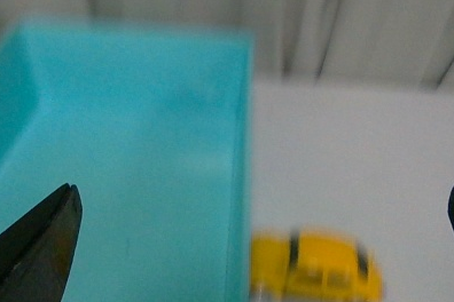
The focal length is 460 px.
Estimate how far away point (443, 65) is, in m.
0.56
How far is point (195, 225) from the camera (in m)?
0.38
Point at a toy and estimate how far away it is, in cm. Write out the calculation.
Position in the image: (322, 267)
Edges: (315, 300), (319, 231)
Size in the image = sqrt((319 - 315)^2 + (300 - 231)^2) = 69 px
Real size ≈ 5.0 cm
Distance = focal length * real size / size in the image = 460 * 5.0 / 69 = 33.3 cm
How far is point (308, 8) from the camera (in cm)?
51.0
